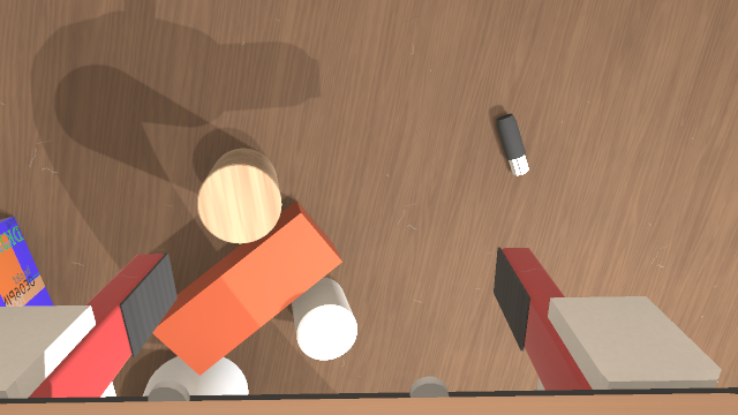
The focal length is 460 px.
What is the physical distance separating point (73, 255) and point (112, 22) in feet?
0.532

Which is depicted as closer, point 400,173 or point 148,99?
point 148,99

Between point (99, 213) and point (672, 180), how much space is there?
0.485m

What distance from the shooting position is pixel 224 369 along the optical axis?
35.3 centimetres

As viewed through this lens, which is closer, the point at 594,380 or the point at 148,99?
the point at 594,380

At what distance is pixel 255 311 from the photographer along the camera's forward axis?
0.324 metres

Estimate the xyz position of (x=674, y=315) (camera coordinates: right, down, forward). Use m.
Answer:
(0.311, 0.110, 0.467)

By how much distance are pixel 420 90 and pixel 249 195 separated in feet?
0.538

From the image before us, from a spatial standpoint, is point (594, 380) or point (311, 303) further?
point (311, 303)

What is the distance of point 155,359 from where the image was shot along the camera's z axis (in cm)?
35.6

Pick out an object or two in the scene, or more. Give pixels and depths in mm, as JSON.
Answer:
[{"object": "plug", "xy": [512, 143], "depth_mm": 366}, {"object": "block", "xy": [247, 289], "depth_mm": 319}, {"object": "cylinder", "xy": [240, 197], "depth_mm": 261}]

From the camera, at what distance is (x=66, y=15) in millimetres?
291

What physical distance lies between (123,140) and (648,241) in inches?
18.08

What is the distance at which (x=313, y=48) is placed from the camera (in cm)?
32.9

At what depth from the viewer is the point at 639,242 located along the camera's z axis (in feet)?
1.430

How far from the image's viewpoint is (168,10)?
303 millimetres

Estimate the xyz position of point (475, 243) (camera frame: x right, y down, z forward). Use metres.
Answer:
(0.092, 0.031, 0.396)

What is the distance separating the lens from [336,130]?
34.6 cm
